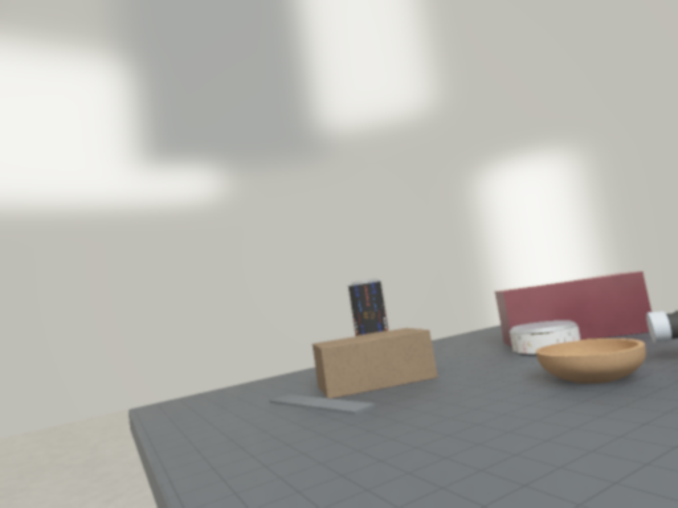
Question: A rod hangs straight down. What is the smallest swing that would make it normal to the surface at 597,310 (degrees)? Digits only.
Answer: 90

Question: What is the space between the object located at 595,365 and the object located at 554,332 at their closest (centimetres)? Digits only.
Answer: 10

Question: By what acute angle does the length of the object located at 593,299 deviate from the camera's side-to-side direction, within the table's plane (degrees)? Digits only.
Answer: 10

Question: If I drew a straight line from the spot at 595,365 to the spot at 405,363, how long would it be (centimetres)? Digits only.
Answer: 20

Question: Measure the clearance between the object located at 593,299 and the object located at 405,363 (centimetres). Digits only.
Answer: 16

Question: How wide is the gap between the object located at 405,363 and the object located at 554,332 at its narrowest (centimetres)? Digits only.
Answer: 13

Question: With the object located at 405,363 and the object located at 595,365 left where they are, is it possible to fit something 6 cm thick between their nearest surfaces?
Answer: yes

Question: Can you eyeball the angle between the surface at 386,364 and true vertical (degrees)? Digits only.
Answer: 0

